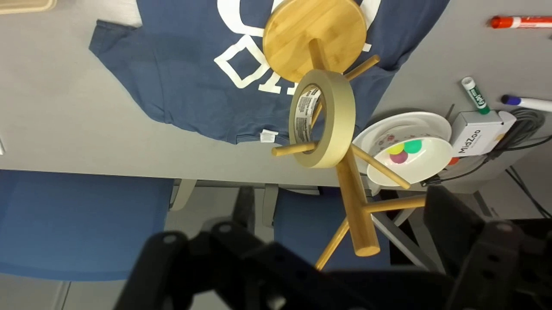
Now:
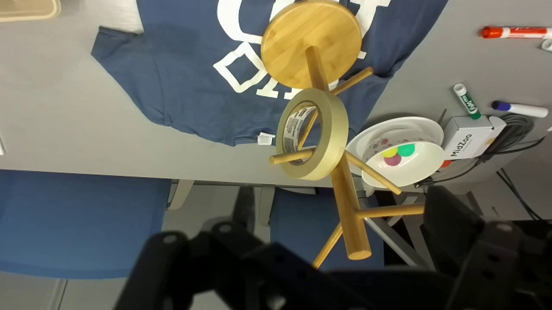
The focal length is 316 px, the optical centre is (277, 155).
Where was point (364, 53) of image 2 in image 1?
[369, 45]
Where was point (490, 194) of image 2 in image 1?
[499, 192]
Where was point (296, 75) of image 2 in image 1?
[299, 69]
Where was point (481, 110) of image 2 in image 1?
[490, 104]
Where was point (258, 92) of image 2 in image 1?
[260, 87]
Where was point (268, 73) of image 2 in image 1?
[270, 67]
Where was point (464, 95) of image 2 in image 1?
[472, 89]
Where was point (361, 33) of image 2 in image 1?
[366, 24]
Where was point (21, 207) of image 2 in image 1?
[22, 208]
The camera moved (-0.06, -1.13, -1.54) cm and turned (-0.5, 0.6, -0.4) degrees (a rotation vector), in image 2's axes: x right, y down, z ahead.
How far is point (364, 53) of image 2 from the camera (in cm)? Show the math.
Match in image 1: (369, 45)
Lens distortion: small
Without the rotation = (369, 45) rotated by (0.5, -0.6, 0.4) degrees = (366, 43)
Parallax in y = 43 - 53 = -10 px
Pixels from centre = 43 - 155 = -112 px
Depth = (focal length × move down - pixels from centre × move ahead) / parallax = (316 × (-1.13) - (-112) × (-1.54)) / (-10) = (-357.08 - 172.48) / (-10) = -529.56 / (-10) = 53.0 cm
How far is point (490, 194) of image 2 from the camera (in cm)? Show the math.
Match in image 1: (499, 192)
Lens distortion: small
Without the rotation = (499, 192) rotated by (0.5, -0.6, 0.4) degrees = (494, 190)
Parallax in x = 494 - 490 = 4 px, too small to triangulate
Depth ≈ 90.2 cm
